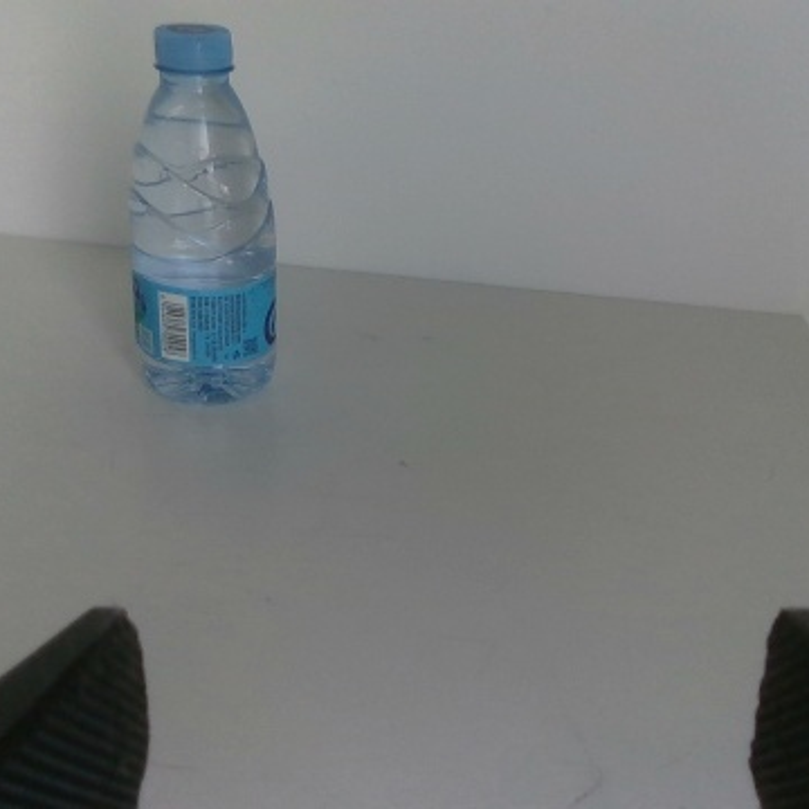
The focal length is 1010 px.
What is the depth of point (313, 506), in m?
0.43
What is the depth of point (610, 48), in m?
0.57
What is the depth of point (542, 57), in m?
0.58
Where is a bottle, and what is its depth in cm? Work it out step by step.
Location: (203, 212)
Endpoints: (131, 216), (270, 211)
Size in pixels = sqrt((270 - 131)**2 + (216 - 211)**2) = 139 px
True size ~ 6.3 cm
Distance = focal length * true size / size in pixels = 1010 * 6.3 / 139 = 45.8 cm
